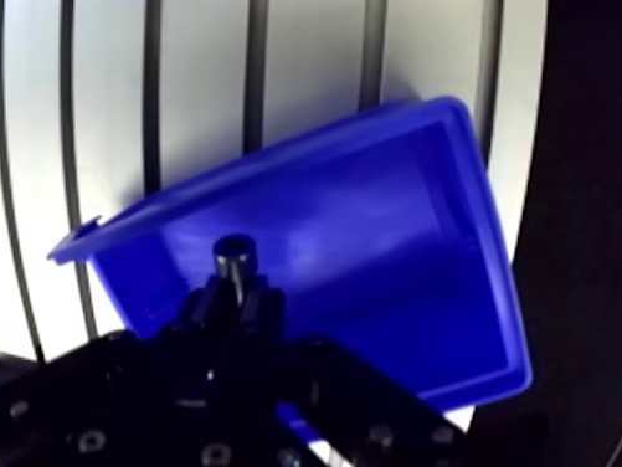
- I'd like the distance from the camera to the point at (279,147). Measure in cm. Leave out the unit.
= 17.9
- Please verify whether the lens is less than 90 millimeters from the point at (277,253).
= no
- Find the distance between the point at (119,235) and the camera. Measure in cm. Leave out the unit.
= 15.1
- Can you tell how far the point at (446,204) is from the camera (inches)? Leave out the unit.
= 8.1
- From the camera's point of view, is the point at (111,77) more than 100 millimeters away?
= yes
